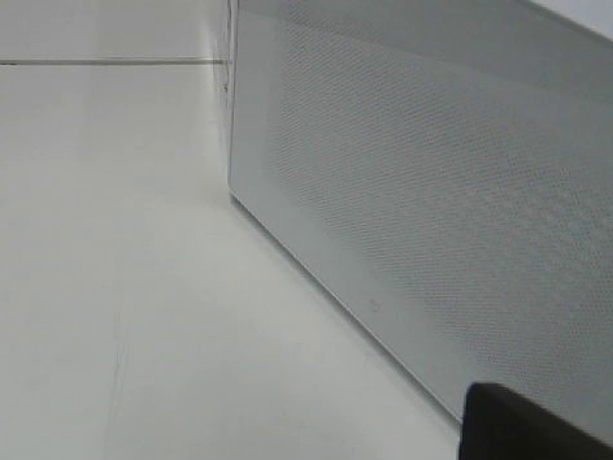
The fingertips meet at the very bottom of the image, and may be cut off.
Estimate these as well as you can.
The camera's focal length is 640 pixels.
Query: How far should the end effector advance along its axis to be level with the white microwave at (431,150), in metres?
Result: 0.23
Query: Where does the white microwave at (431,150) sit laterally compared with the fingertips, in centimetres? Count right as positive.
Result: 11
